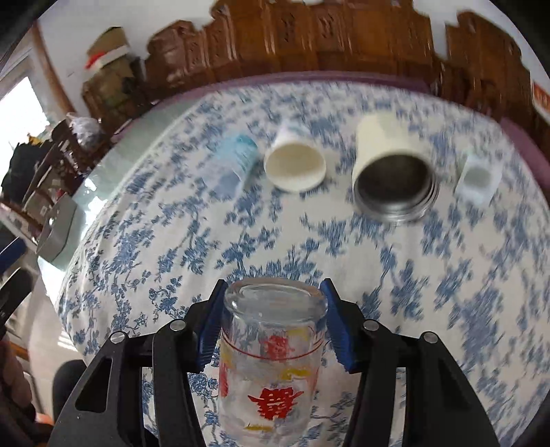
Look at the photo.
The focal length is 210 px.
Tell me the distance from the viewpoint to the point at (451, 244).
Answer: 17.7 cm
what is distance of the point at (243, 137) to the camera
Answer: 27.3 cm
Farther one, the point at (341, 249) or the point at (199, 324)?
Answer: the point at (341, 249)
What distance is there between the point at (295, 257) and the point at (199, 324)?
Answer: 14.5 cm
